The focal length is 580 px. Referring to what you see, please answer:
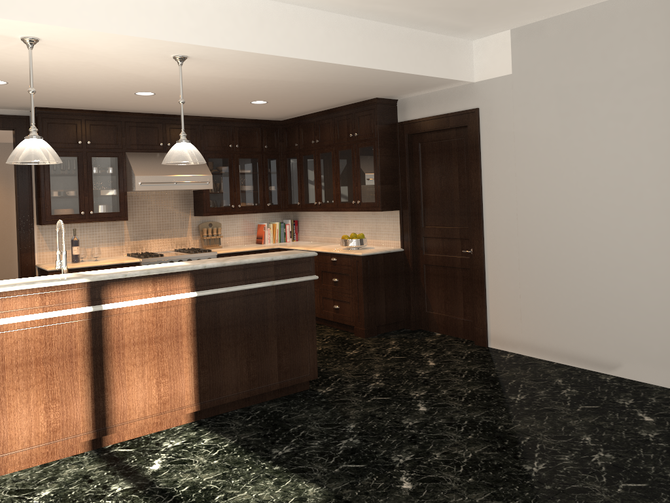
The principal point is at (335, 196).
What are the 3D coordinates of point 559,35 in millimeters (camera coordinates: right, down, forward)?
(1918, -1374, 4930)

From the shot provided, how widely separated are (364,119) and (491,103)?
155 cm

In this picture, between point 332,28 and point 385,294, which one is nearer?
point 332,28

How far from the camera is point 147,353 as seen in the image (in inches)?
148

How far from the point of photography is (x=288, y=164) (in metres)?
7.86

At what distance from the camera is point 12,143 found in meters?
9.36

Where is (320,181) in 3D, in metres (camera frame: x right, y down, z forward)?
(-0.19, -0.19, 7.27)

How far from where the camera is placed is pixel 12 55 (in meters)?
4.01

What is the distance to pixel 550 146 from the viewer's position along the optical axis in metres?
5.03

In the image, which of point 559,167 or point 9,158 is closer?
point 9,158

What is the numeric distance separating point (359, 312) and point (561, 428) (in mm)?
2842

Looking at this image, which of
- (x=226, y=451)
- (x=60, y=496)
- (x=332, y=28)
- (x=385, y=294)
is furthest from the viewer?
(x=385, y=294)

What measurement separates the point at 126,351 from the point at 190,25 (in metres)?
2.18

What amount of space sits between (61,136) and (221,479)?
446 centimetres

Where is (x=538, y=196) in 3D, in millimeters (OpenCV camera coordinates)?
(1813, 0, 5139)

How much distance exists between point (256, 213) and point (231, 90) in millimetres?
2717

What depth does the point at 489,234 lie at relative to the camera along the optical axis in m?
5.58

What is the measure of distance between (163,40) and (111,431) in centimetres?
251

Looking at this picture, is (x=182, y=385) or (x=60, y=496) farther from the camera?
(x=182, y=385)

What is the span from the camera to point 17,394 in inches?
130

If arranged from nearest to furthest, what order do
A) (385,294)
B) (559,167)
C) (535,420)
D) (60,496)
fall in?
(60,496) → (535,420) → (559,167) → (385,294)

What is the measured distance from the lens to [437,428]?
375 centimetres

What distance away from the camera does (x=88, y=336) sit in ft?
11.6
